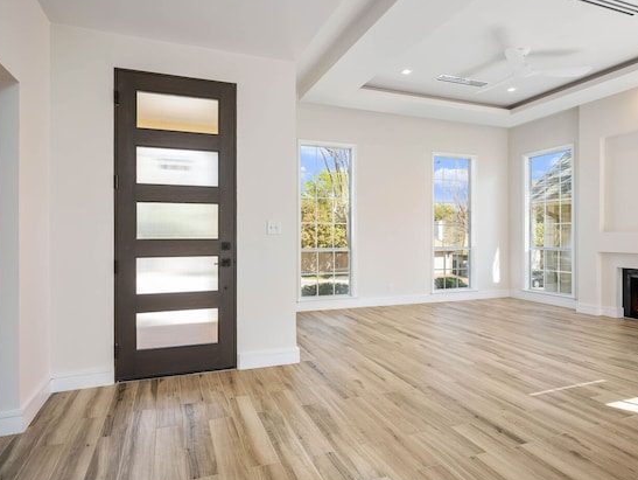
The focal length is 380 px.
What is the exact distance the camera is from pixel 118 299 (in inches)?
124

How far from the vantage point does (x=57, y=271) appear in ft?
9.88

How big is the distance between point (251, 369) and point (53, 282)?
1.77 meters

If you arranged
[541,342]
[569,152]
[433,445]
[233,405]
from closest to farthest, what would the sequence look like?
[433,445]
[233,405]
[541,342]
[569,152]

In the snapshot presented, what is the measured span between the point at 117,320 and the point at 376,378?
2216mm

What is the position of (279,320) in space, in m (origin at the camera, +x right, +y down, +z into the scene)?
(-0.38, 0.77, 3.67)

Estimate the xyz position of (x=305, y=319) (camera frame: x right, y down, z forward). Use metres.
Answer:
(-0.20, 1.15, 5.59)

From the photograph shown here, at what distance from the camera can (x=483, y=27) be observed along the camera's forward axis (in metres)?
4.01

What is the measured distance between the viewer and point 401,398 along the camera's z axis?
288 cm

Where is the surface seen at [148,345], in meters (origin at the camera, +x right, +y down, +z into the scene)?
(-1.45, 0.89, 3.26)

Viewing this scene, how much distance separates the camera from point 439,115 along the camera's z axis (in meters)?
6.60

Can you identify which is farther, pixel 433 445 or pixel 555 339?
pixel 555 339

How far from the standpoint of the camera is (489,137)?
24.2 feet

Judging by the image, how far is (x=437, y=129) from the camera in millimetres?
6978

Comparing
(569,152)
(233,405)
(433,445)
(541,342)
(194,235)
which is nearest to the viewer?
(433,445)

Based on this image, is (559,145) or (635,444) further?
(559,145)

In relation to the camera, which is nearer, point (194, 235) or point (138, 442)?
point (138, 442)

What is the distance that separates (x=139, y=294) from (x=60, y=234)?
2.51ft

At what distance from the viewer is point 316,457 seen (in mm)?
2138

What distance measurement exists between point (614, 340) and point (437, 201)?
3.48 m

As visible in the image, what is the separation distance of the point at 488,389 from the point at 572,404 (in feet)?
1.82

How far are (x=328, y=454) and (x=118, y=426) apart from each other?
1.37 metres

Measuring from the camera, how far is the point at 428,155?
272 inches
